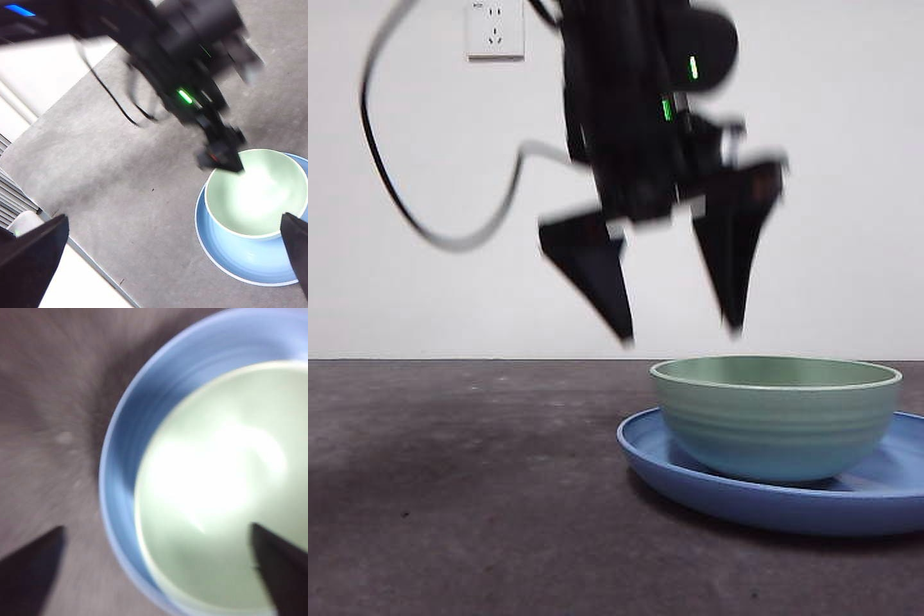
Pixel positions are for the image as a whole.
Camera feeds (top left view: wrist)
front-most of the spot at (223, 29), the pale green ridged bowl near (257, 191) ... the spot at (223, 29)
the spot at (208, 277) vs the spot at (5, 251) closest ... the spot at (5, 251)
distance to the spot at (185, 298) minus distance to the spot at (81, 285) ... -73 millimeters
